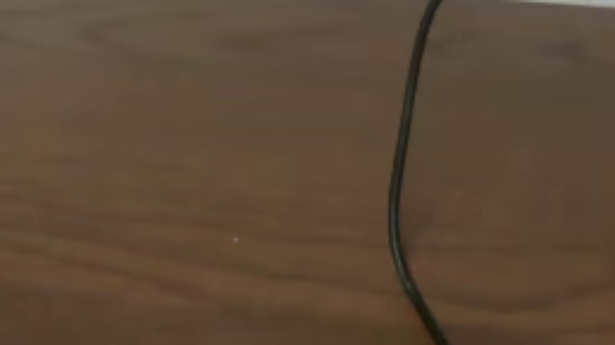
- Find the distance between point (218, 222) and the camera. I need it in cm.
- ~37.6cm.
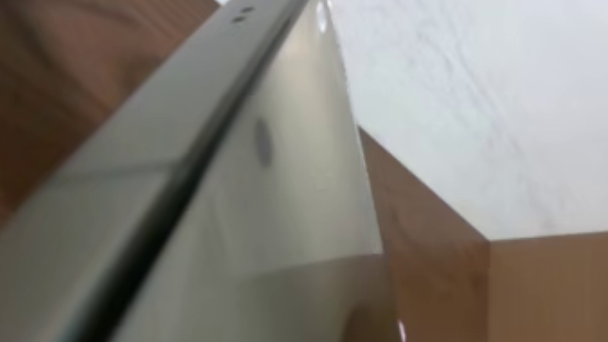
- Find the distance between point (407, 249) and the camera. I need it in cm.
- ~76.2cm.
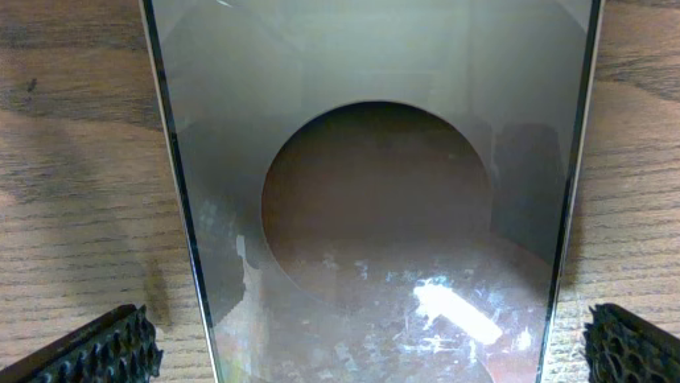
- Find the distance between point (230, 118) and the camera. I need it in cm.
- ~7.8cm.
